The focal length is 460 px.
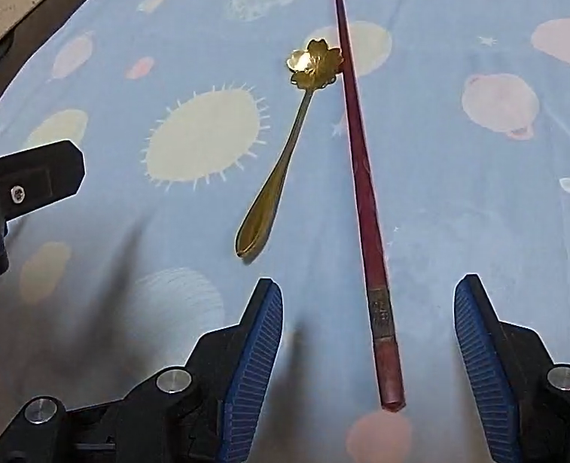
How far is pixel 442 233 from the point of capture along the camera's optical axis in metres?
0.158

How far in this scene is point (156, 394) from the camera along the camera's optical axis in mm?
82

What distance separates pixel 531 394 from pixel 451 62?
17.4 cm

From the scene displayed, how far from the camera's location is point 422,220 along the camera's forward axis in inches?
6.42

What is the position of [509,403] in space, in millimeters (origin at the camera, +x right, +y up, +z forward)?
(39, -33, 74)

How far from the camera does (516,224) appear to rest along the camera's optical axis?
15.0 cm

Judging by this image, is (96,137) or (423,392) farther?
(96,137)

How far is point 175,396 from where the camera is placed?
0.081 meters

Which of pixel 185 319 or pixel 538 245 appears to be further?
pixel 185 319

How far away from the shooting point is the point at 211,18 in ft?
0.937

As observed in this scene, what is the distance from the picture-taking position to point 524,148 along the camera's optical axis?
0.165 m

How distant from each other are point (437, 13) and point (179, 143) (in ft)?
0.512

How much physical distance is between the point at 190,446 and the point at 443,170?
0.139 meters

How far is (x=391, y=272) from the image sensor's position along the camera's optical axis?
0.511ft

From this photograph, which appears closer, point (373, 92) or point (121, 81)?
point (373, 92)

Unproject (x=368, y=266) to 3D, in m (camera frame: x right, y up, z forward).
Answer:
(0.028, -0.012, 0.156)

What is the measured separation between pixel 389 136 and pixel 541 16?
121 mm

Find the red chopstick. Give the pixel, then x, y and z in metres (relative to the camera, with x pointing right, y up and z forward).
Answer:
(370, 226), at (0.030, 0.001, 0.164)
